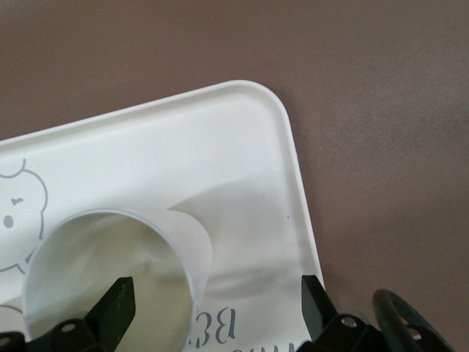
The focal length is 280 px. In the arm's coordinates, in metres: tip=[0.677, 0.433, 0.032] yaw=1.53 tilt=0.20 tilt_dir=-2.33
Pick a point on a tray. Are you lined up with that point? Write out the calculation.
Tray: pixel (207, 153)
Spot straight below the gripper: (226, 265)
Error right in the picture ~ -0.012 m
Error up in the picture ~ 0.077 m
Picture right, in the arm's axes = (cos(yaw), sin(yaw)) = (cos(1.53), sin(1.53)) = (0.041, 0.999)
Picture up, in the arm's axes = (-sin(yaw), cos(yaw)) = (-0.999, 0.041)
Move = error right * picture right + error up * picture up = -0.012 * (0.041, 0.999) + 0.077 * (-0.999, 0.041) = (-0.077, -0.009) m
Target = tip + move = (0.677, 0.433) + (-0.077, -0.009) = (0.600, 0.424) m
Distance to move = sqrt((-0.077)**2 + (-0.009)**2) = 0.078 m
Lined up (within 0.02 m)? 0.078 >= 0.02, so no
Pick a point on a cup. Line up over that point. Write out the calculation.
Cup: pixel (162, 248)
Spot straight below the gripper: (226, 265)
Error right in the picture ~ -0.045 m
Error up in the picture ~ 0.011 m
Picture right, in the arm's axes = (cos(yaw), sin(yaw)) = (cos(1.53), sin(1.53)) = (0.041, 0.999)
Picture up, in the arm's axes = (-sin(yaw), cos(yaw)) = (-0.999, 0.041)
Move = error right * picture right + error up * picture up = -0.045 * (0.041, 0.999) + 0.011 * (-0.999, 0.041) = (-0.013, -0.045) m
Target = tip + move = (0.677, 0.433) + (-0.013, -0.045) = (0.664, 0.388) m
Distance to move = sqrt((-0.013)**2 + (-0.045)**2) = 0.047 m
Lined up before moving (within 0.02 m)? 0.047 >= 0.02, so no
